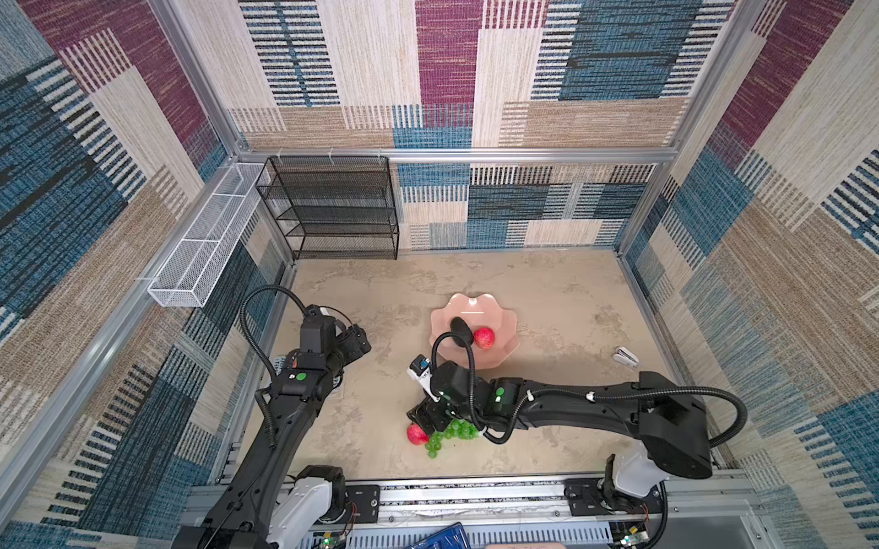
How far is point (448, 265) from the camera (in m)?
1.197
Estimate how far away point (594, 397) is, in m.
0.494
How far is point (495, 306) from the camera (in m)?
1.025
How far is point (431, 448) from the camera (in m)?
0.811
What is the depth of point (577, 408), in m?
0.501
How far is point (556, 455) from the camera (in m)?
0.816
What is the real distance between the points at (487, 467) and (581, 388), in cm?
39.9
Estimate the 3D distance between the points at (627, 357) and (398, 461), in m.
0.659
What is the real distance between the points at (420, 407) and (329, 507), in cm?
23.7
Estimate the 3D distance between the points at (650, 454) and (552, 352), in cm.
52.5
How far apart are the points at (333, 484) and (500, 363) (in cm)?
46.1
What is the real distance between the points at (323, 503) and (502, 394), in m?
0.377
